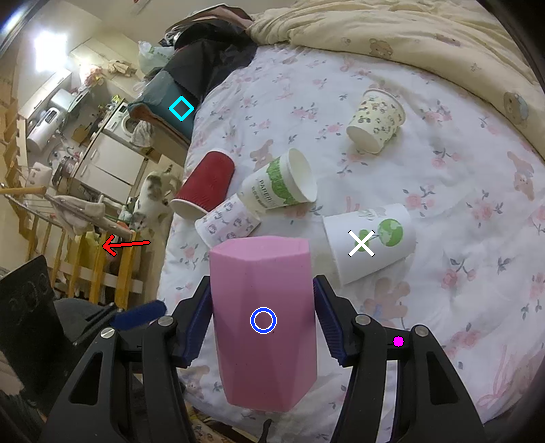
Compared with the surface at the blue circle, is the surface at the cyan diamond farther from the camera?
yes
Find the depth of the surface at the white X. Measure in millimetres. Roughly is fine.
around 159mm
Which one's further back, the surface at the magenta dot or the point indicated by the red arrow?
the point indicated by the red arrow
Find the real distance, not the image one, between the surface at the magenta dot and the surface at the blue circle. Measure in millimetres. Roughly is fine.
around 60mm
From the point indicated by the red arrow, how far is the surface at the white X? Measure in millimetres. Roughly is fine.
around 1788mm
